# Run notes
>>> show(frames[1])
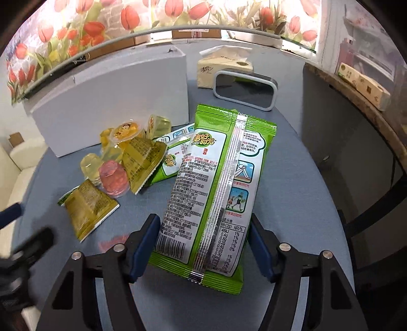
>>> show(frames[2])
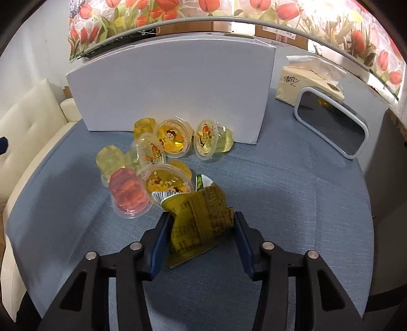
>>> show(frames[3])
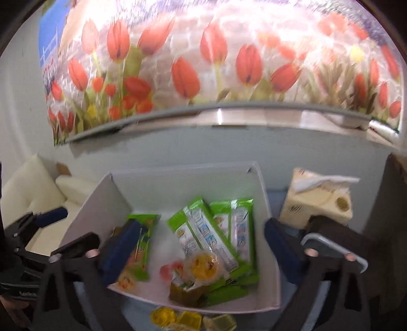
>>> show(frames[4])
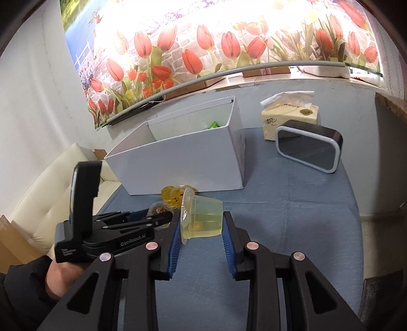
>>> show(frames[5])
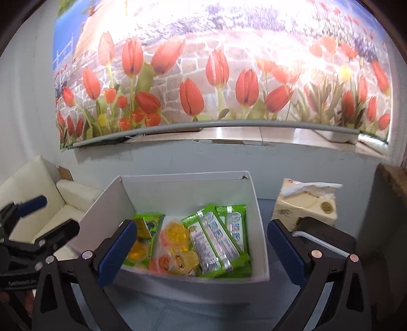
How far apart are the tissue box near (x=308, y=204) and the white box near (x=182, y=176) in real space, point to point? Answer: 25.1 centimetres
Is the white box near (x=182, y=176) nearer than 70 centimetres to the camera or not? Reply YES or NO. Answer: YES
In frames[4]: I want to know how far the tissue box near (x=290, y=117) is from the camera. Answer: 27.6 centimetres
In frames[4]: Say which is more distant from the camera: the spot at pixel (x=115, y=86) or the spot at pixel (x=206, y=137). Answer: the spot at pixel (x=115, y=86)
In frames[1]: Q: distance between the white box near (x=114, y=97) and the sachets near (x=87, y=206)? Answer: 15.4 centimetres
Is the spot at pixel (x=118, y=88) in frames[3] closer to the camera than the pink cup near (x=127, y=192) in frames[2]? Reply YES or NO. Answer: NO
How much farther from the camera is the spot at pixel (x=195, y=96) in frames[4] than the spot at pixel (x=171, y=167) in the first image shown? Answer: 36.0 centimetres
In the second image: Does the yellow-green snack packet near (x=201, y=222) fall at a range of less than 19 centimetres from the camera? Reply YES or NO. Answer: YES
